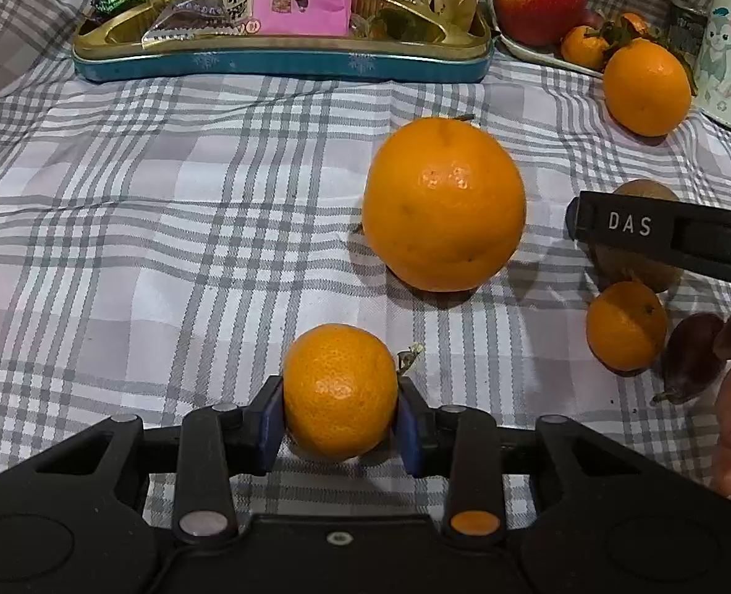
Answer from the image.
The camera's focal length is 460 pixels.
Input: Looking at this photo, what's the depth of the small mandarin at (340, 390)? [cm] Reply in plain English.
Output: Looks like 12.5 centimeters.
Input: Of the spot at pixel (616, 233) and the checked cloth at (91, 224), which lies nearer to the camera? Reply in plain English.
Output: The spot at pixel (616, 233) is closer.
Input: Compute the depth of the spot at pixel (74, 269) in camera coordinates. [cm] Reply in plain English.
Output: Estimated at 18.5 centimeters.
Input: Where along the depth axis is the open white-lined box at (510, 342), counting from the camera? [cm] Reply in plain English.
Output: The camera can't see the open white-lined box from here.
